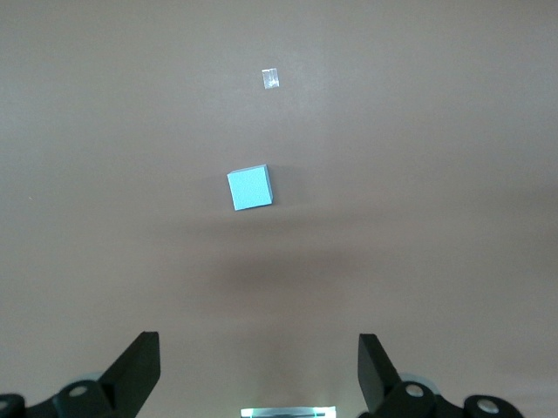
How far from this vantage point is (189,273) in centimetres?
63.5

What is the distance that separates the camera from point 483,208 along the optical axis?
59.6cm

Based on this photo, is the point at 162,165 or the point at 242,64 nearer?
the point at 242,64

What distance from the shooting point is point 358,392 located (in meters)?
0.69

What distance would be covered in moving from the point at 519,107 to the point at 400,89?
0.658ft

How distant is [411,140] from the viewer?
22.43 inches

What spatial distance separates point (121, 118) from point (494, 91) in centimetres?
62.1

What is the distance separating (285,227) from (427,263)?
272mm

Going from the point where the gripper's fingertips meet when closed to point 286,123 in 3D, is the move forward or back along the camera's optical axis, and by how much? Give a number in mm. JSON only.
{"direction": "forward", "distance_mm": 402}

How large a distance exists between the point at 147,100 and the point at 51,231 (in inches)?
12.02

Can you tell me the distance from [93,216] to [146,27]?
336 mm

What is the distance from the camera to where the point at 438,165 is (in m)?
0.58

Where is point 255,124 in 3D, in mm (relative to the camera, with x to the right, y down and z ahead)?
(-45, -149, 567)

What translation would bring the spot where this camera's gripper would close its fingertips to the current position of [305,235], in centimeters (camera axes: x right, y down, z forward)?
(5.4, -2.1, 45.0)

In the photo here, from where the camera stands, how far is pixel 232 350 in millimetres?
674

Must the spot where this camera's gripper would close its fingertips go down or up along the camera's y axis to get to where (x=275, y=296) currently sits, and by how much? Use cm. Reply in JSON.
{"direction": "down", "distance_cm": 9.7}

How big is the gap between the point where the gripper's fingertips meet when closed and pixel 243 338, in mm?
540

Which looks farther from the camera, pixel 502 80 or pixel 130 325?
pixel 130 325

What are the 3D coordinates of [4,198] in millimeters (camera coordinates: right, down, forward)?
(-499, -25, 604)

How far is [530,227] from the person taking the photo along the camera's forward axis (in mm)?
603

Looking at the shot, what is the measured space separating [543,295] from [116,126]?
835 millimetres

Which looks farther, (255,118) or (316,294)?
(316,294)

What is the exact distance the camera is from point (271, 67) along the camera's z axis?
54.4cm

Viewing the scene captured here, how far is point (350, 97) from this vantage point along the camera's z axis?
1.820 feet

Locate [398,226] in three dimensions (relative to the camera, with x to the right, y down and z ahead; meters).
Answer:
(0.210, 0.025, 0.606)
